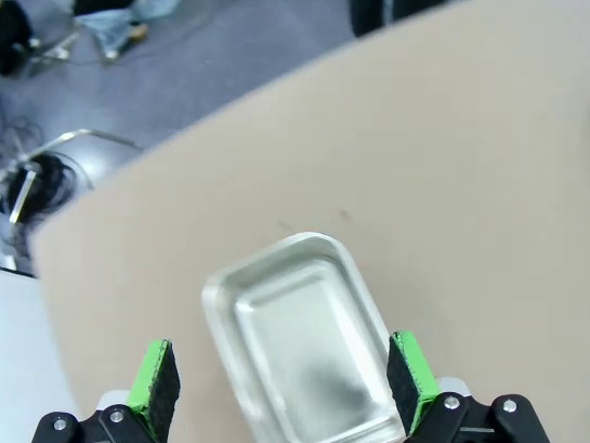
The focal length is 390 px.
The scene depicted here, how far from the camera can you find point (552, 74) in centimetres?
38.9

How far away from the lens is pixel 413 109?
40.5 centimetres

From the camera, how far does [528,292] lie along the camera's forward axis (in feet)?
1.066

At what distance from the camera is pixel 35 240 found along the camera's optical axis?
449 mm

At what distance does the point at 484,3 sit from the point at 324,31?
1.278 metres

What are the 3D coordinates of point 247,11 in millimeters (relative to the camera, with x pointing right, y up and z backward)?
(-228, 1014, -1704)

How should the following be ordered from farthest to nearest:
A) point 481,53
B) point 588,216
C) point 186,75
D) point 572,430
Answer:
point 186,75, point 481,53, point 588,216, point 572,430

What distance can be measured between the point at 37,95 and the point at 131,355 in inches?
84.38

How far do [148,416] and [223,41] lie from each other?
71.58 inches

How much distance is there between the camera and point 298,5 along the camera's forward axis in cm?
166.7

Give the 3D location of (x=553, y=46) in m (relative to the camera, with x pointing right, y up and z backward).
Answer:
(0.336, 0.234, -0.400)

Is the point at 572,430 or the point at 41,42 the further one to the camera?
the point at 41,42

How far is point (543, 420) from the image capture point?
282 mm

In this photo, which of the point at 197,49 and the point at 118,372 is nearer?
the point at 118,372

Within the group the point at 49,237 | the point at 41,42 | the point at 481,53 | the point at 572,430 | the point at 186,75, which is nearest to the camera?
the point at 572,430

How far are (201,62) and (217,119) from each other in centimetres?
137.6

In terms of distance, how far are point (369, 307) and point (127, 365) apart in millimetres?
262

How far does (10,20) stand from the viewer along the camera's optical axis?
5.773ft

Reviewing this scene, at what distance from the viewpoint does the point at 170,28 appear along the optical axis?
1.760 metres

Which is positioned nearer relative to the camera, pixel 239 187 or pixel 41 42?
pixel 239 187

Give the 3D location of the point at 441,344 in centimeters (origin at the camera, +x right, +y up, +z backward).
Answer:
(13.3, -11.1, -32.8)

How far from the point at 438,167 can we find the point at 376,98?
10.5cm

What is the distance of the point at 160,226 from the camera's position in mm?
416
